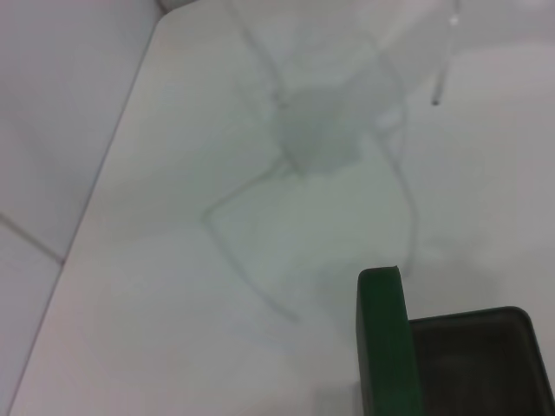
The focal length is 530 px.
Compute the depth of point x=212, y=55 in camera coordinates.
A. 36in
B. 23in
B.

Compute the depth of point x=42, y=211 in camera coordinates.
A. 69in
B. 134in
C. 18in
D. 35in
C.

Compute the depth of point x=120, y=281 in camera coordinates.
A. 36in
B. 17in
B.

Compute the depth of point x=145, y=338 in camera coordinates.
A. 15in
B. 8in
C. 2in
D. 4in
A.

